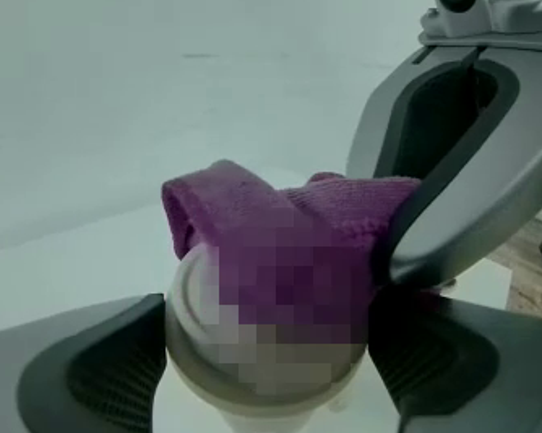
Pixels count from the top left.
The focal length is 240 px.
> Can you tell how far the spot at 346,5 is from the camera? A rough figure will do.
63 centimetres or so.
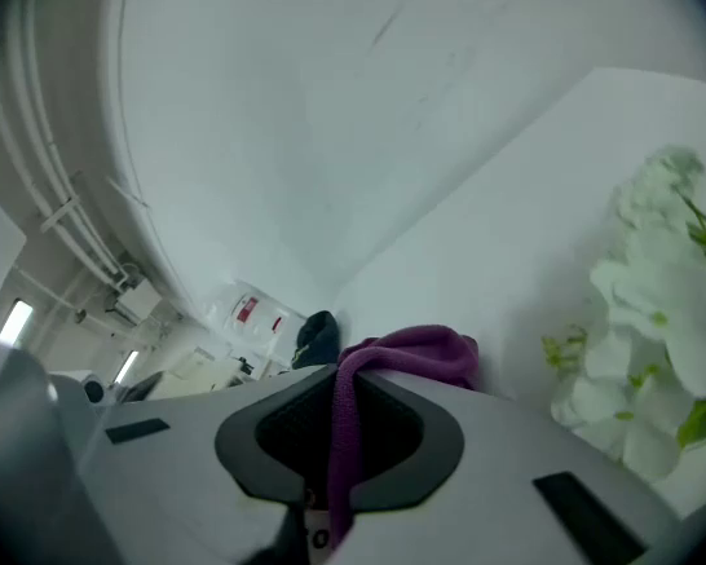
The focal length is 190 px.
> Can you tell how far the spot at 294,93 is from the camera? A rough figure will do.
31 centimetres or so.
